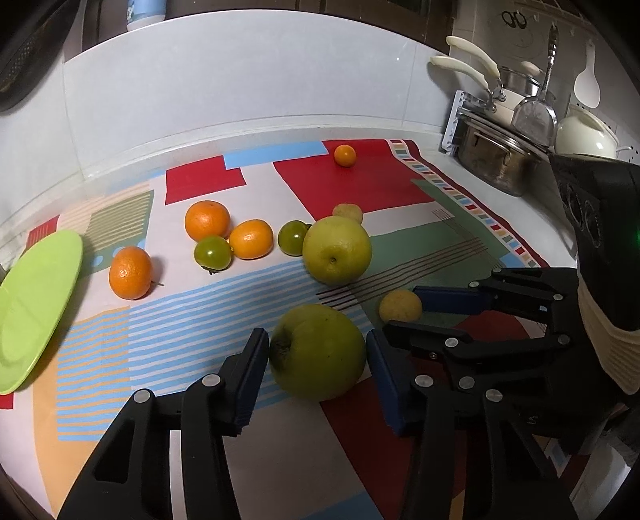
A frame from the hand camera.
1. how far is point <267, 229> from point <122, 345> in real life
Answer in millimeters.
Approx. 143 millimeters.
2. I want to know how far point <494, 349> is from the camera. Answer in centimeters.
Approx. 8.5 centimeters.
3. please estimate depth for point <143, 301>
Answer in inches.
Approx. 6.1 inches.
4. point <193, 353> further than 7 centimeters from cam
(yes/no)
Yes.
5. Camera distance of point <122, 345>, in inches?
Approx. 5.0 inches.
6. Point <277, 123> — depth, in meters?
Approx. 0.328 meters.
